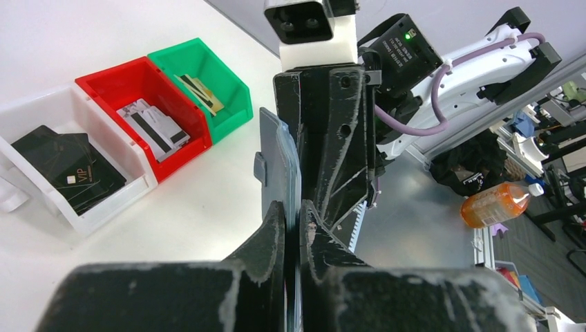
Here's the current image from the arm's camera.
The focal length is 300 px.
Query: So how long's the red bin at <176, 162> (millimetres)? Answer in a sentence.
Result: End to end, the red bin at <176, 162> spans about 184 millimetres.
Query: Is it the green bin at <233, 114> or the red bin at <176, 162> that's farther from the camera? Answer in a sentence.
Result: Looking at the green bin at <233, 114> and the red bin at <176, 162>, the one further back is the green bin.
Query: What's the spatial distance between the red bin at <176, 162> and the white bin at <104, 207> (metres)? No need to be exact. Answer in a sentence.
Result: The straight-line distance between the red bin at <176, 162> and the white bin at <104, 207> is 0.12 metres.
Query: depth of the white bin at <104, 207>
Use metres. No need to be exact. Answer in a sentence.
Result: From the viewpoint of this photo, the white bin at <104, 207> is 0.39 metres away.
